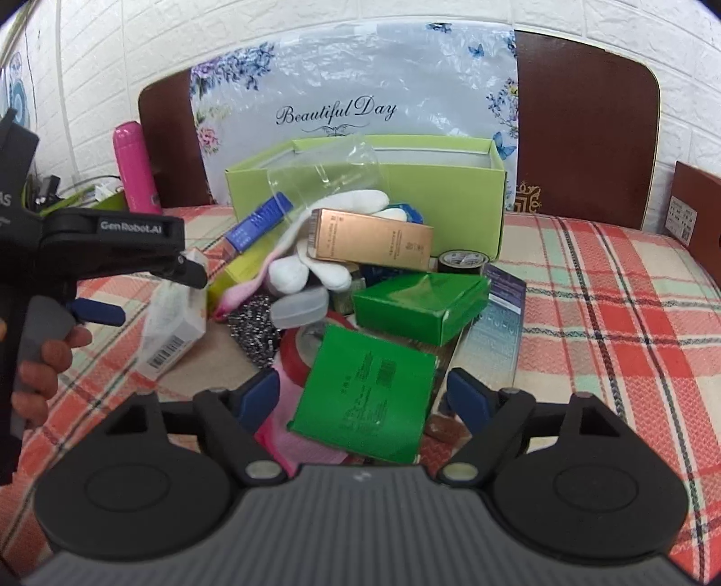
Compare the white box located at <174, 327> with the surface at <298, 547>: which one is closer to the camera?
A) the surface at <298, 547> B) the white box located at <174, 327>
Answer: A
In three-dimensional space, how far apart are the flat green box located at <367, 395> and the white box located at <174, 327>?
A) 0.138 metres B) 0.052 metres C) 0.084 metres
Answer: A
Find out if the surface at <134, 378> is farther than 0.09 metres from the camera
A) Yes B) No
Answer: A
